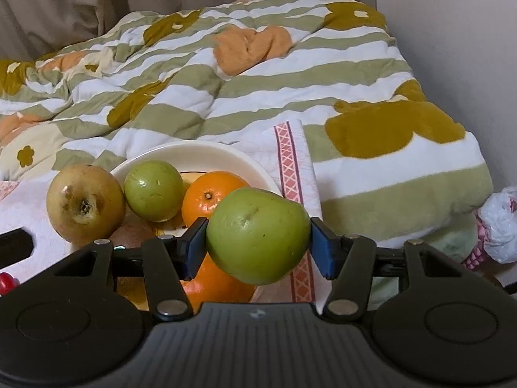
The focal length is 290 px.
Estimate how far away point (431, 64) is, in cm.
74.3
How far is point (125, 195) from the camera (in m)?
0.231
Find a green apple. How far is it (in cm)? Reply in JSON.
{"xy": [257, 231], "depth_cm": 11.1}
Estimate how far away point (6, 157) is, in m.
0.644
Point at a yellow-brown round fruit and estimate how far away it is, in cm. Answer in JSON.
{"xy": [86, 205], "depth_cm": 19.4}
